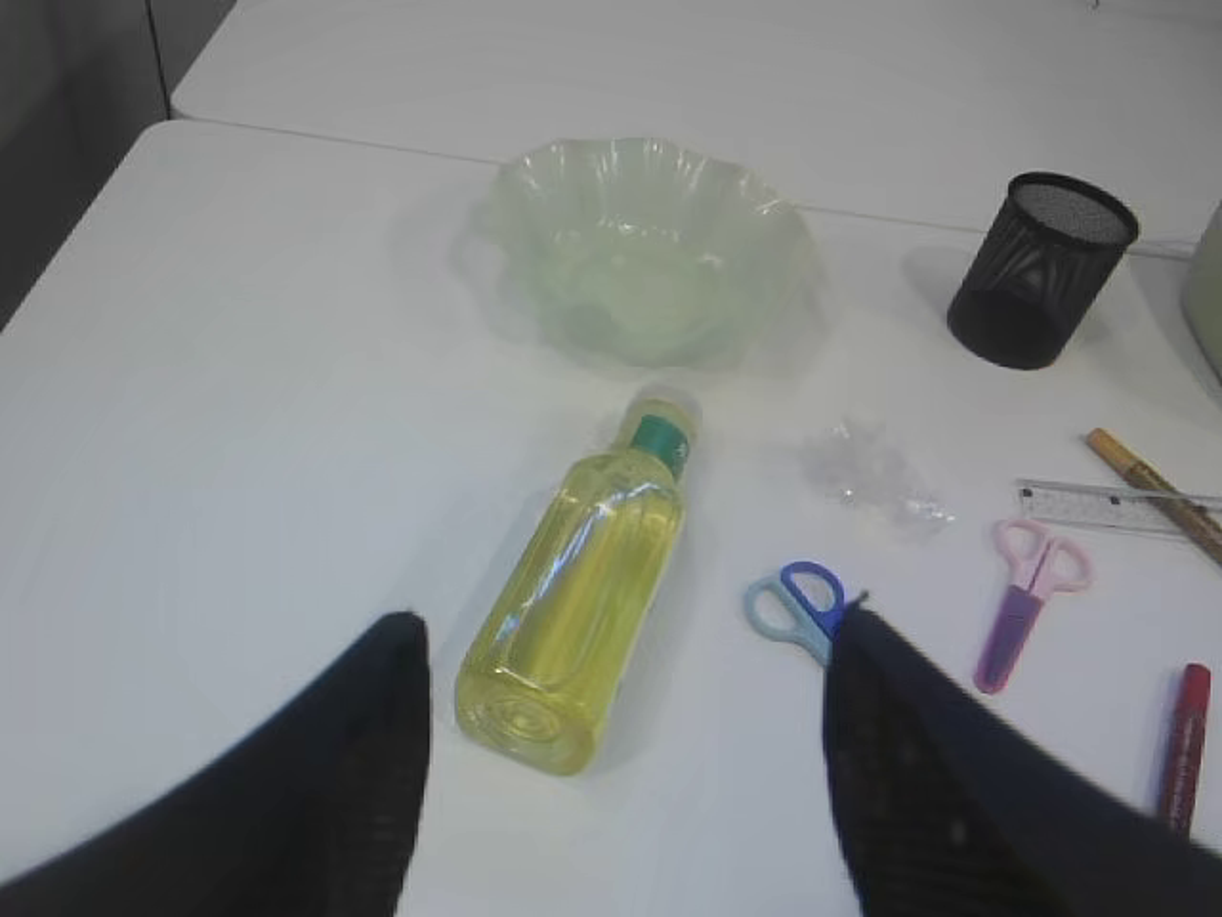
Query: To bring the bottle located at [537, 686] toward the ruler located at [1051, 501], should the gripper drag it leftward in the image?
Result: no
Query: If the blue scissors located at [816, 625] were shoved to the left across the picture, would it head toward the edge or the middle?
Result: the middle
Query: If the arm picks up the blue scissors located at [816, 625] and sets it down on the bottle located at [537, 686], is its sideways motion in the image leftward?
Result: yes
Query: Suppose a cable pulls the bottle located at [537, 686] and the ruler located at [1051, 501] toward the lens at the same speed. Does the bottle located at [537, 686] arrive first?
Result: yes
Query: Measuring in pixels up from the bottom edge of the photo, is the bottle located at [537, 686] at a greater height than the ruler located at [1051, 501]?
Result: no
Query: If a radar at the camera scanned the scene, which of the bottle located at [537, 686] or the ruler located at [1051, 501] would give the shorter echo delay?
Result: the bottle
